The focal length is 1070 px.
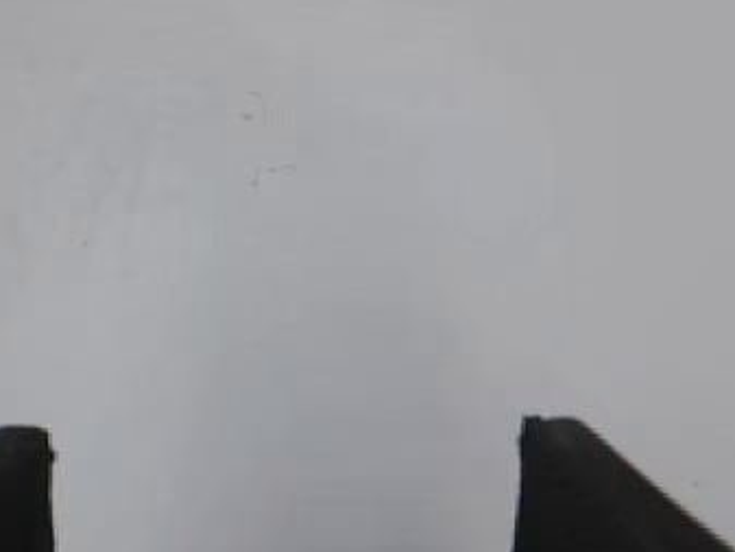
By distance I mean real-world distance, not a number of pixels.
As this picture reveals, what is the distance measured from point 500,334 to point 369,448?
0.240 feet

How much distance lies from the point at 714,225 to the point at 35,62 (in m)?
0.300

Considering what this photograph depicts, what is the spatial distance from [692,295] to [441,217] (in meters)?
0.104

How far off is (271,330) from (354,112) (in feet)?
0.402

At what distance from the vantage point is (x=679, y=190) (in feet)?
1.550

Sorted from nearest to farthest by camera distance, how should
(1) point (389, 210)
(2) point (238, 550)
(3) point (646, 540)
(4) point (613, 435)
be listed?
(3) point (646, 540)
(2) point (238, 550)
(4) point (613, 435)
(1) point (389, 210)

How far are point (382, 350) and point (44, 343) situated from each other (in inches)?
4.88

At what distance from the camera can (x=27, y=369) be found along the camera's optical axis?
37.3 cm

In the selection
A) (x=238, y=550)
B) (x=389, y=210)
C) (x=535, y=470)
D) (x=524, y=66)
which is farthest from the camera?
(x=524, y=66)

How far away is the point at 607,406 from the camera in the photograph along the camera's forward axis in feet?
1.315

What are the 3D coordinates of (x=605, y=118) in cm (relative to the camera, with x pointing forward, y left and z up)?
(49.3, -10.7, 7.1)

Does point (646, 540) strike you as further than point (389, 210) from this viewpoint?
No

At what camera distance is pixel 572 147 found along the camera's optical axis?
478mm

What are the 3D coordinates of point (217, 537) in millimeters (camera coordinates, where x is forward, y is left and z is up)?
(348, 49, -86)

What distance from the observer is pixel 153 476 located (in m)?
0.357

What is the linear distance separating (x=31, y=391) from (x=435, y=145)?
202 mm

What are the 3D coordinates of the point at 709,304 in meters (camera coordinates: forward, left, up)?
(0.437, -0.136, -0.011)

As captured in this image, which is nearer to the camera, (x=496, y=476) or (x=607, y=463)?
(x=607, y=463)

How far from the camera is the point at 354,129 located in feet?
1.532

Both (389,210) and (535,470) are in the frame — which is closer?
(535,470)

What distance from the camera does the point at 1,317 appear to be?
15.13 inches

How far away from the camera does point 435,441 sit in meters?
0.381

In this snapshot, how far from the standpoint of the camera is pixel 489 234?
44.2 centimetres
